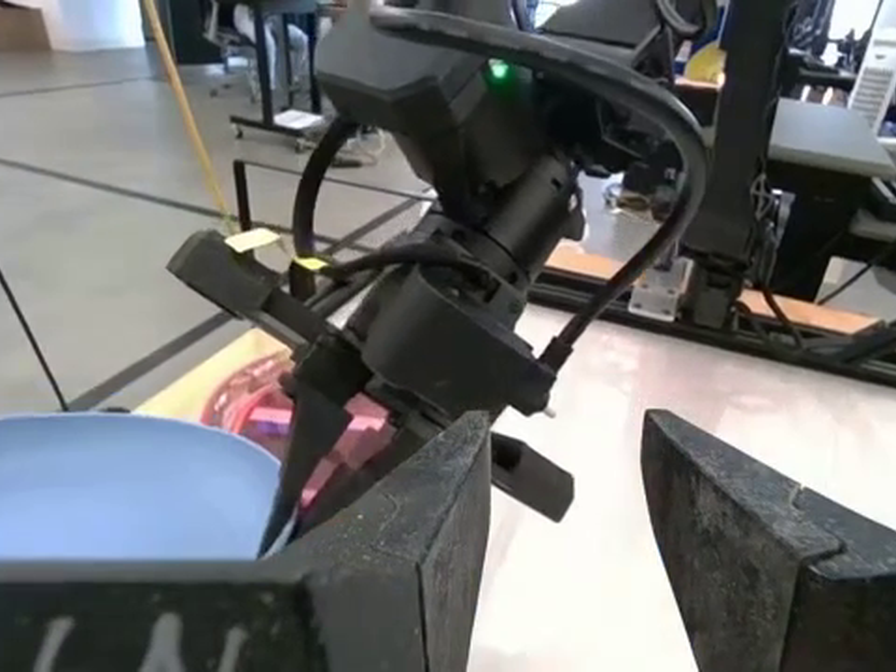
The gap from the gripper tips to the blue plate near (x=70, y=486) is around 29.3 cm.
